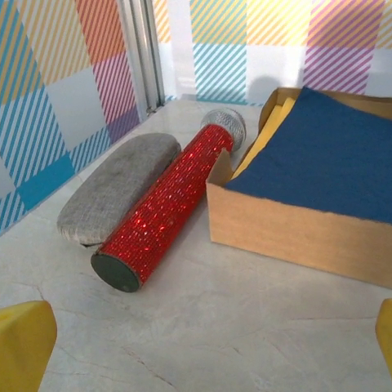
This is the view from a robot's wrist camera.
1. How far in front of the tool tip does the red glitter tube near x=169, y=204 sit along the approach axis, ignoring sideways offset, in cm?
15.0 centimetres.
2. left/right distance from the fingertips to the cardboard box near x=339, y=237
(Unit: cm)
Right 8.0 centimetres.
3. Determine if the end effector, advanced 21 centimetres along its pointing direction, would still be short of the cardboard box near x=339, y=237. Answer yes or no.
No.
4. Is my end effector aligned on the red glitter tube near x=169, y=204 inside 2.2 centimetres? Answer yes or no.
No.
